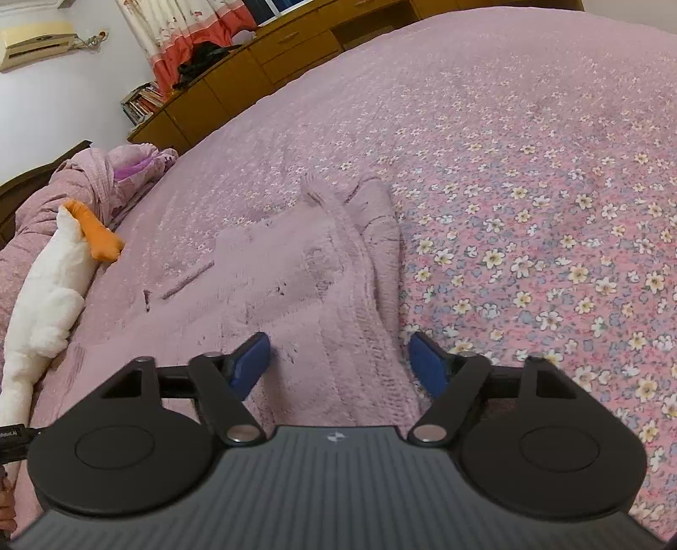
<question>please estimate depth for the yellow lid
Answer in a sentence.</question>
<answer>I don't see the yellow lid anywhere in the frame.</answer>
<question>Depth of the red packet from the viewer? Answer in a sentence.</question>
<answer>The camera can't see the red packet from here.</answer>
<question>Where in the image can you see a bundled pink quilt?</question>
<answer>[97, 173]</answer>
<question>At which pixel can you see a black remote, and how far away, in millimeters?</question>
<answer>There isn't a black remote in this view.</answer>
